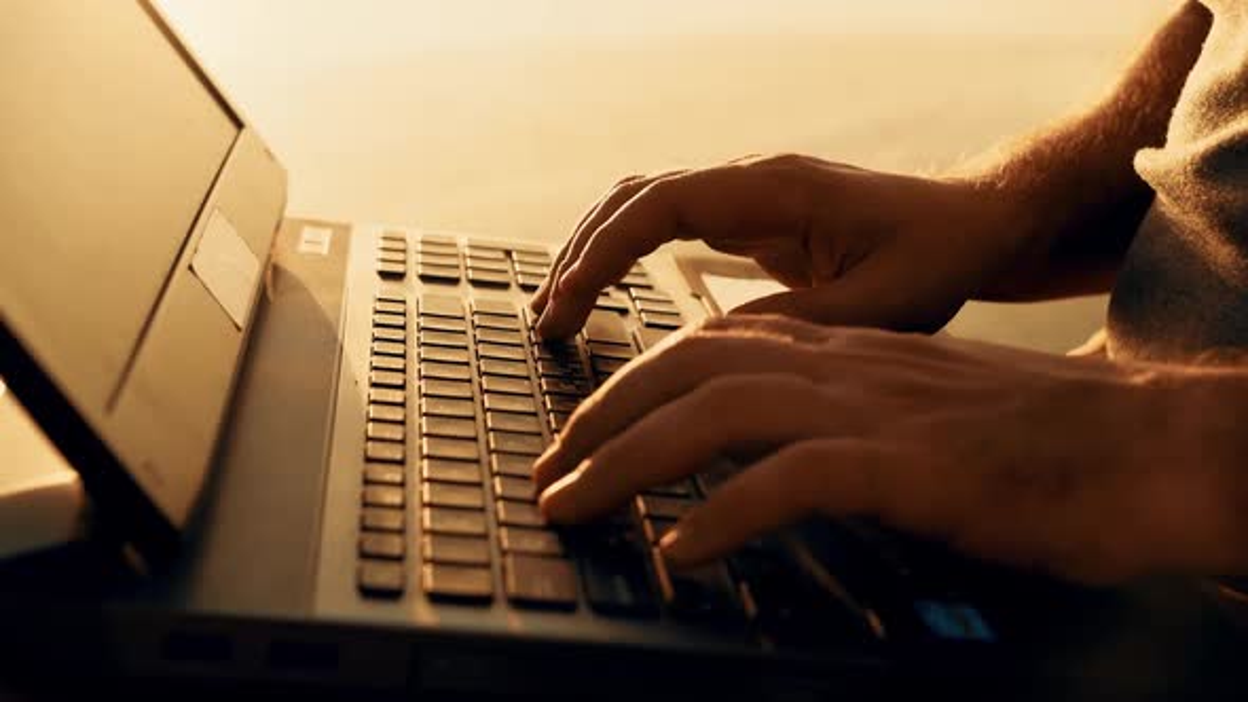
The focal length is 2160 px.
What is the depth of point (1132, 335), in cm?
165.4
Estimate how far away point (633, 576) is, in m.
1.171
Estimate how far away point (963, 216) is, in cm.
170.0
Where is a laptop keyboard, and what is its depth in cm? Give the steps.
Pixel: (498, 445)
Edge pixels: (400, 233), (582, 605)
Apparent size = √((582 - 400)² + (605 - 233)²) = 414 px
Physical size ≈ 25.0 cm
Distance from the camera = focal length · physical size / apparent size = 2160 · 25.0 / 414 = 130.4 cm
